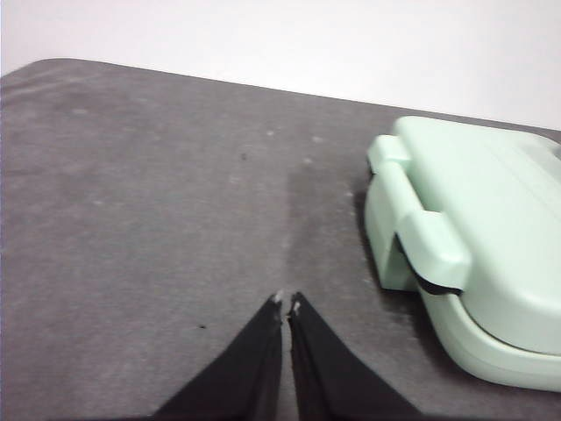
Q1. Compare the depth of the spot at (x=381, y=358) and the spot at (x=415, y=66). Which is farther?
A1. the spot at (x=415, y=66)

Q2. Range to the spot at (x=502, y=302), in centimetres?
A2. 19.7 centimetres

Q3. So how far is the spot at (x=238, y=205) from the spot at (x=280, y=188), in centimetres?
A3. 5.7 centimetres

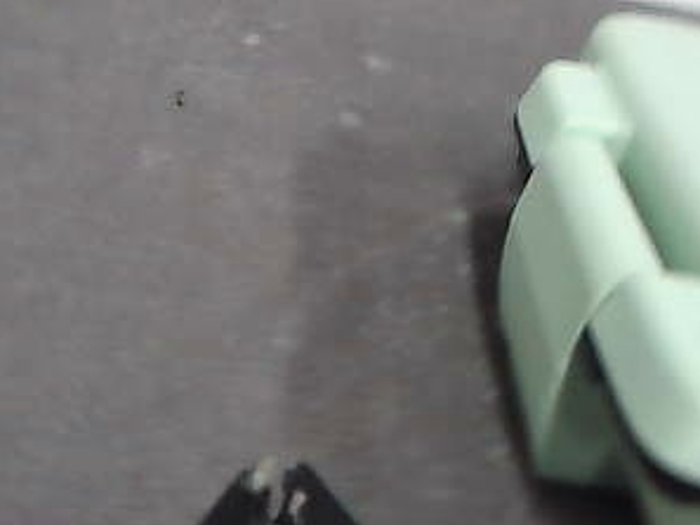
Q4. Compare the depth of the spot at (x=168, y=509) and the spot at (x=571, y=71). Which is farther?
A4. the spot at (x=571, y=71)

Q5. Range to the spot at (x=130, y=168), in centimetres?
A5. 39.4 centimetres

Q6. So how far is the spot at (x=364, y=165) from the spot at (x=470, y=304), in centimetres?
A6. 9.2 centimetres

